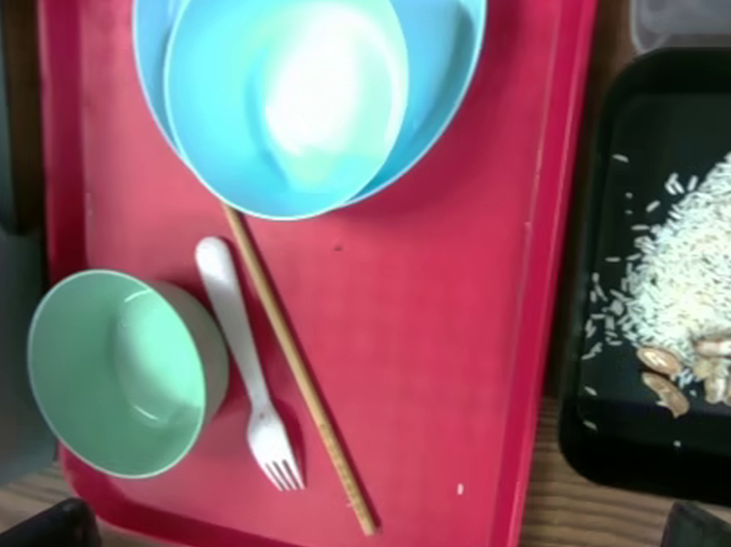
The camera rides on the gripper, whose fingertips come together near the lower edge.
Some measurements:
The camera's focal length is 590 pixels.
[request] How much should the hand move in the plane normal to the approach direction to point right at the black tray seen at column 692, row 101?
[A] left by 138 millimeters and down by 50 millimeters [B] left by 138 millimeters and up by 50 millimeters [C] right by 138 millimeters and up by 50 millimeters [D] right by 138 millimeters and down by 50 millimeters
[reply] [C] right by 138 millimeters and up by 50 millimeters
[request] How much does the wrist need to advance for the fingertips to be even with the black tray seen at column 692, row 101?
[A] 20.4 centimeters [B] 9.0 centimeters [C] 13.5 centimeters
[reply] [A] 20.4 centimeters
